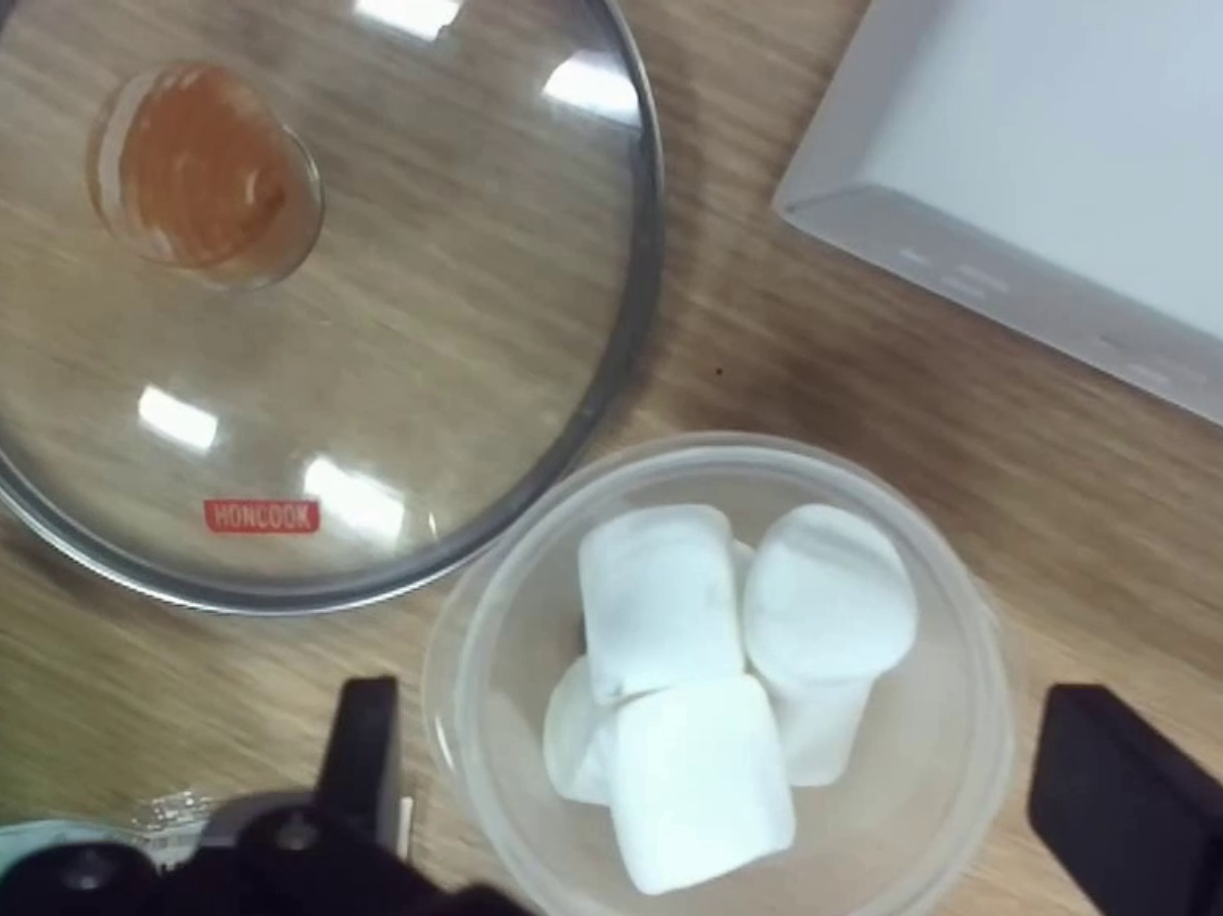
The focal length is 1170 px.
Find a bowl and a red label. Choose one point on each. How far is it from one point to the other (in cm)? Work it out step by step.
Bowl: at (816, 904), depth ≈ 20.2 cm
Red label: at (241, 516), depth ≈ 24.8 cm
Offset in the image plane ≈ 13.0 cm
Depth offset = 24.8 - 20.2 = 4.6 cm
Total distance = √(offset in the image plane² + depth offset²) = √(13.0² + 4.6²) = 13.8 cm
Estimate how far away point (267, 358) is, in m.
0.262
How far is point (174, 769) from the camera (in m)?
0.273
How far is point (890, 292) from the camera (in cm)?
24.7
